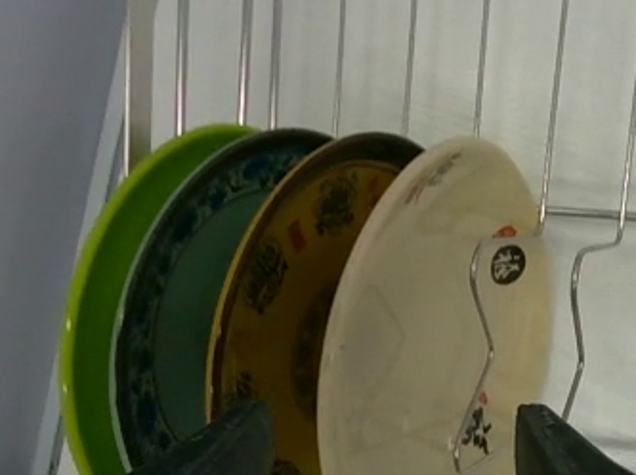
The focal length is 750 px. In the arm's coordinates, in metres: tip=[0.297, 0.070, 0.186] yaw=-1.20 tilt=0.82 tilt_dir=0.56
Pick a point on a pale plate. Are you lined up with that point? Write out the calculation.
Pale plate: at (403, 353)
Going straight down, the gripper lands at: (469, 353)
Offset right in the image ≈ -0.013 m
Offset up in the image ≈ 0.004 m
Image right, in the arm's axes = (cos(yaw), sin(yaw)) = (cos(-1.20), sin(-1.20)) = (0.362, -0.932)
Image up, in the arm's axes = (-sin(yaw), cos(yaw)) = (0.932, 0.362)
Move = offset right * image right + offset up * image up = -0.013 * (0.362, -0.932) + 0.004 * (0.932, 0.362) = (-0.001, 0.014) m
Target = tip + move = (0.297, 0.070) + (-0.001, 0.014) = (0.296, 0.084) m
Length of the move = sqrt((-0.001)^2 + 0.014^2) = 0.014 m
Lined up (within 0.02 m)? 0.014 < 0.02, so yes
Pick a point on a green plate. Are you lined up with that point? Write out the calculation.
Green plate: at (188, 256)
Going straight down, the gripper lands at: (469, 353)
Offset right in the image ≈ -0.073 m
Offset up in the image ≈ 0.034 m
Image right, in the arm's axes = (cos(yaw), sin(yaw)) = (cos(-1.20), sin(-1.20)) = (0.362, -0.932)
Image up, in the arm's axes = (-sin(yaw), cos(yaw)) = (0.932, 0.362)
Move = offset right * image right + offset up * image up = -0.073 * (0.362, -0.932) + 0.034 * (0.932, 0.362) = (0.005, 0.080) m
Target = tip + move = (0.297, 0.070) + (0.005, 0.080) = (0.302, 0.150) m
Length of the move = sqrt(0.005^2 + 0.080^2) = 0.080 m
Lined up (within 0.02 m)? 0.080 >= 0.02, so no
